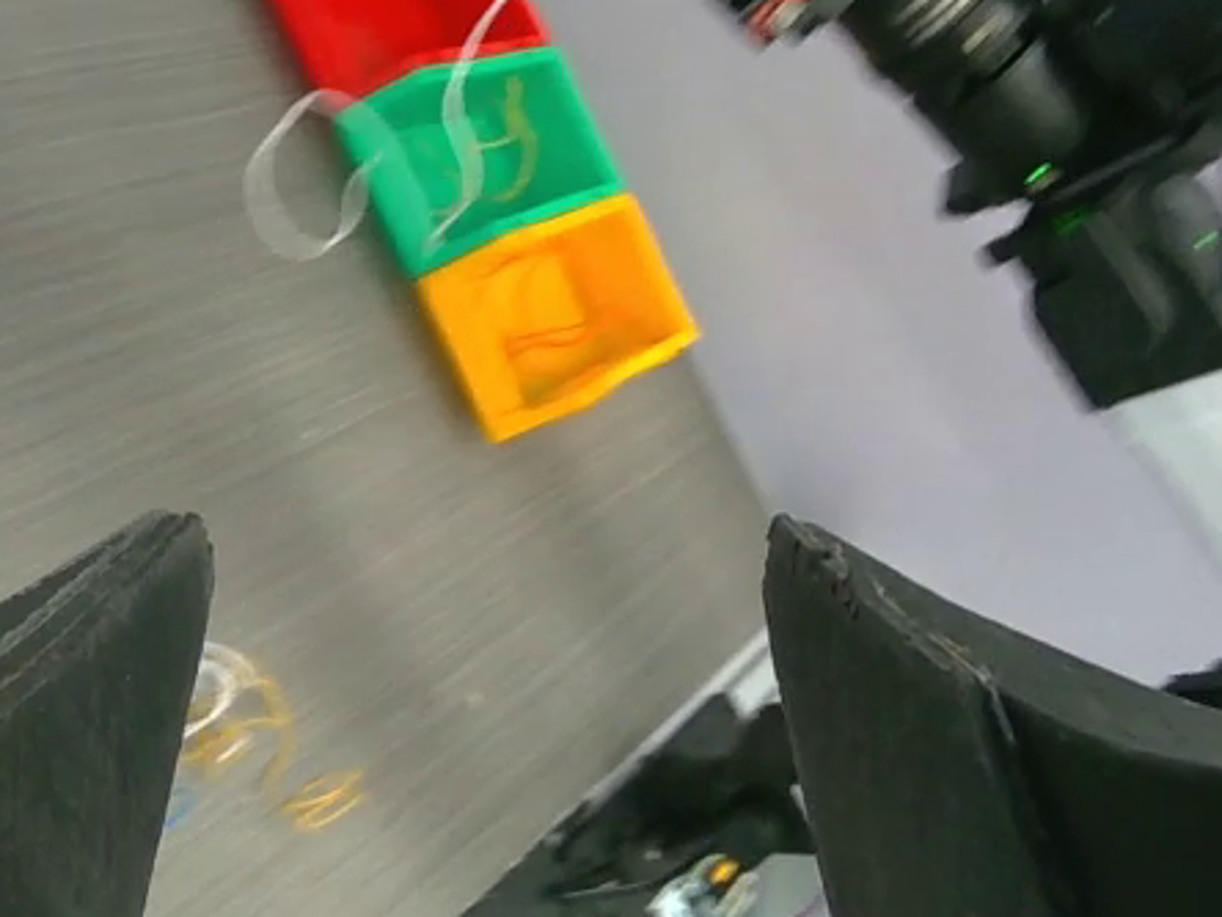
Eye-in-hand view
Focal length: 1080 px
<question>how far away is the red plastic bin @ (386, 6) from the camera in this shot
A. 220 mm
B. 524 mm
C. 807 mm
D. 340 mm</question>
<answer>C.</answer>
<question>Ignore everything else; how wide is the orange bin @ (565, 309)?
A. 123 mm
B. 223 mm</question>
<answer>A.</answer>
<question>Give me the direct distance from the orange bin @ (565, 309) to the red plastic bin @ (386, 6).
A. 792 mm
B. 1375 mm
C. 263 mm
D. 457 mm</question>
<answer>C.</answer>
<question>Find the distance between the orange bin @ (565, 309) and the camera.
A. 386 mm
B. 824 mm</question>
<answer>B.</answer>
